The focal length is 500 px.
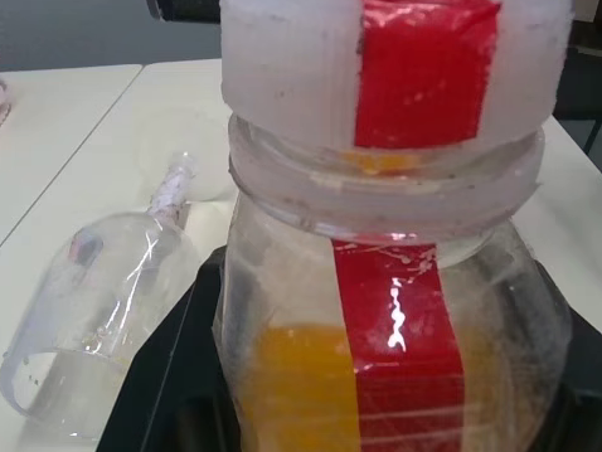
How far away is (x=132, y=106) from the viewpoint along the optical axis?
487mm

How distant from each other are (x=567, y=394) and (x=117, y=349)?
0.17 m

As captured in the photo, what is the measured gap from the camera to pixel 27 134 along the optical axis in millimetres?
453

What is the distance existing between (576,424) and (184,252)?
206 mm

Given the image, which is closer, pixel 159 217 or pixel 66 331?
pixel 66 331

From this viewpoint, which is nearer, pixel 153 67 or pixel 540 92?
pixel 540 92

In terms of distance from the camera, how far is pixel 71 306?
7.67 inches

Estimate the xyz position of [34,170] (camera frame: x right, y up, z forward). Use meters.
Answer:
(-0.213, 0.045, 0.401)

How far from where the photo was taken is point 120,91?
52.3 cm

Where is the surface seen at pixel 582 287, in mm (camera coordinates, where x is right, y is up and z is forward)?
(148, -33, 257)

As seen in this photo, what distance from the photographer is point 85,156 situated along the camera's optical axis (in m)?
0.41

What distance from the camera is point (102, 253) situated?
216 millimetres

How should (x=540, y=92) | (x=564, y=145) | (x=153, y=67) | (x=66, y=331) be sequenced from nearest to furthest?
(x=540, y=92) < (x=66, y=331) < (x=564, y=145) < (x=153, y=67)

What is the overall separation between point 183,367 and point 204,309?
1.0 cm

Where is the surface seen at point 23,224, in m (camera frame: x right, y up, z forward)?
(-0.189, 0.001, 0.343)

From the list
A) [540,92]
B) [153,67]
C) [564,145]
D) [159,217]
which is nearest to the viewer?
[540,92]

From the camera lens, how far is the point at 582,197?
31.7 centimetres

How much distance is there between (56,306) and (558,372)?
18.4 centimetres

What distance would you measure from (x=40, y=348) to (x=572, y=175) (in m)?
0.33

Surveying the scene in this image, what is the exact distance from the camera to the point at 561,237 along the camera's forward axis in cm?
28.8

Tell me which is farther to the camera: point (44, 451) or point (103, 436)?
point (44, 451)

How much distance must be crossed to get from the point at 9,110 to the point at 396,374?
0.55m

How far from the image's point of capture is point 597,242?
0.28 meters
